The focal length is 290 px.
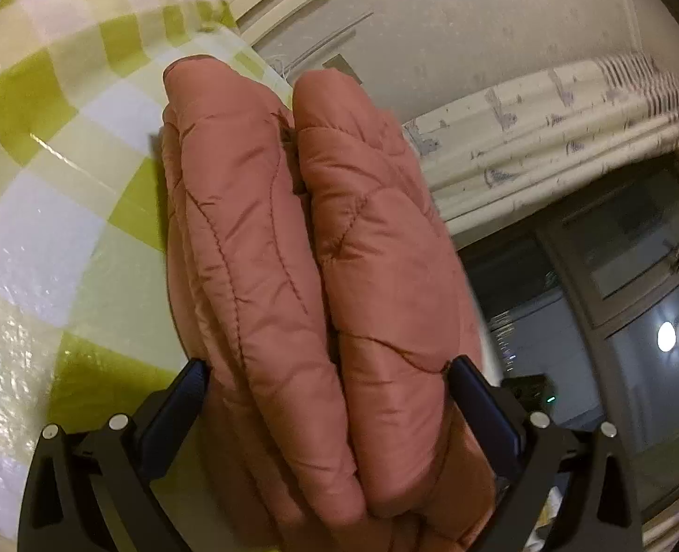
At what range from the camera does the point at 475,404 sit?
0.283ft

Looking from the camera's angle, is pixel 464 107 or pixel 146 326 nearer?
pixel 146 326

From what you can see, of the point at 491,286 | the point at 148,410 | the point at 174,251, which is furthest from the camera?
the point at 491,286

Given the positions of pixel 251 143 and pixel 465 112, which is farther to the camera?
pixel 465 112

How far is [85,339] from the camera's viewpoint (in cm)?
7.6

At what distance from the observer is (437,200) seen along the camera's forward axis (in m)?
0.918

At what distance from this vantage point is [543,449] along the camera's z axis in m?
0.051

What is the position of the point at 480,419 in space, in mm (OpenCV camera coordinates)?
(48, 48, 81)

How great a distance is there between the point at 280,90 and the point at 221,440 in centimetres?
45.5

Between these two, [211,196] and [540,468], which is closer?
[540,468]

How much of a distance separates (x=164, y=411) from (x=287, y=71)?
1231mm

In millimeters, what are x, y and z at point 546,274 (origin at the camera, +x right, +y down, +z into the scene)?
(911, -12, 1031)

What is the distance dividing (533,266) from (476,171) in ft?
1.777

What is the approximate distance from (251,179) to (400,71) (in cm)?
124.9

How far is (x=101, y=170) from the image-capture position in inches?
3.94

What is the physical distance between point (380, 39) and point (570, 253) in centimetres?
116.0

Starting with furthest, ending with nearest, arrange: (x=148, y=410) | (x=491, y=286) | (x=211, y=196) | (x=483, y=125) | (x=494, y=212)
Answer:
1. (x=491, y=286)
2. (x=483, y=125)
3. (x=494, y=212)
4. (x=211, y=196)
5. (x=148, y=410)

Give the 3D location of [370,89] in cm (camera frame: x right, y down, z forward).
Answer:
(13.8, -80.2, 105.2)

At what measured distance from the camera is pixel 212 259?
9.0cm

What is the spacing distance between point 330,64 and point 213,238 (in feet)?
3.924

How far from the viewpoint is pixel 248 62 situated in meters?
0.324

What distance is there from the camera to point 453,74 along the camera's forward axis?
982 millimetres

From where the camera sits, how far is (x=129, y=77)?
0.422 ft
